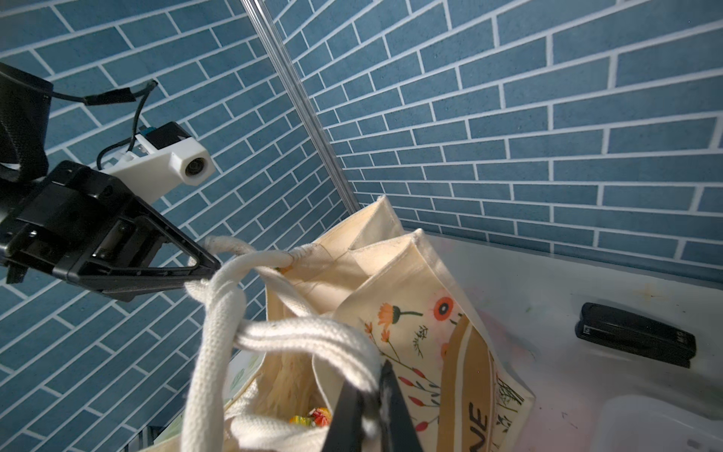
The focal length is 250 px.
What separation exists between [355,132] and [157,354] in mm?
672

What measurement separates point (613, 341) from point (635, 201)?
0.621ft

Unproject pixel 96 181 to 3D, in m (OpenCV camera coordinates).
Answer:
(-0.168, -0.032, 0.158)

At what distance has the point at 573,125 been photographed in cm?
35.9

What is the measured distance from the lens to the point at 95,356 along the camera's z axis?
1.638ft

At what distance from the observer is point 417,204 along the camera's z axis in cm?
68.0

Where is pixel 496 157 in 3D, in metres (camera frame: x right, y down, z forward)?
(0.232, -0.133, 0.459)

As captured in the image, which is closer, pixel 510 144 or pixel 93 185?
pixel 93 185

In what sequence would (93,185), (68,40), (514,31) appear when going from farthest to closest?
(68,40) → (514,31) → (93,185)

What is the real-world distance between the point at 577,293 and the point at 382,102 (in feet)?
1.598

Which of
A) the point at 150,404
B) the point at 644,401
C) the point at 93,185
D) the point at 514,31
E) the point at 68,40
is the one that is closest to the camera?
the point at 93,185

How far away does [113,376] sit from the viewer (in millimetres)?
521

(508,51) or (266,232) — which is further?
(266,232)

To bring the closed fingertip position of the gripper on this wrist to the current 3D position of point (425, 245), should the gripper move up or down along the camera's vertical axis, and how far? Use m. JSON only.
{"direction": "up", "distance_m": 0.044}

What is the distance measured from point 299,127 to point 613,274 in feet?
2.468

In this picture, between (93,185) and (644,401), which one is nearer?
(93,185)

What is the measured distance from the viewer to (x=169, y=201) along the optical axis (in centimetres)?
54.7

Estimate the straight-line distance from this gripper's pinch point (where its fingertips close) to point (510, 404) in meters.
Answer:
0.328

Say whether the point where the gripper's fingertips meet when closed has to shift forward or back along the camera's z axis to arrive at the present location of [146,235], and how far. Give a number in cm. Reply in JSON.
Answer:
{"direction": "forward", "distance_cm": 8.9}

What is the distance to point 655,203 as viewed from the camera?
0.351m

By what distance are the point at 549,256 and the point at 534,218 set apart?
0.261ft

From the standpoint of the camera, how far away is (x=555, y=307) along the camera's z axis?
0.407m

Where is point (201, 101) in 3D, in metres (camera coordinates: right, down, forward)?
(-0.367, -0.279, 0.561)

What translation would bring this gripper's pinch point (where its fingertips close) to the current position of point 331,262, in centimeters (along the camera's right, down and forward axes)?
(-3.3, -2.7, 15.1)

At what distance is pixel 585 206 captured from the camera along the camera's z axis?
41.2 centimetres

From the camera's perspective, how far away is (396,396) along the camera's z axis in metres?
0.078

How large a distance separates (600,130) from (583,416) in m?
0.341
